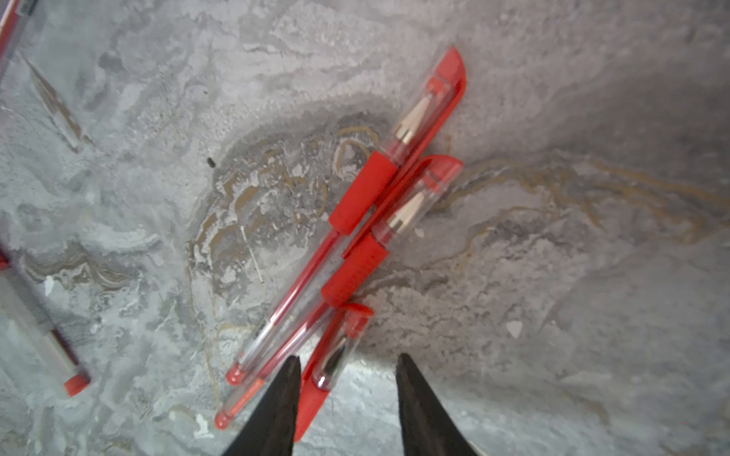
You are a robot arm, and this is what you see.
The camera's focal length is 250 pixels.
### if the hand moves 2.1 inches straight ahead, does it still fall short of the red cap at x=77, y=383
no

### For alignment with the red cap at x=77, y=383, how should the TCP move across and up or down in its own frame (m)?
left: 0.151 metres / down: 0.053 metres

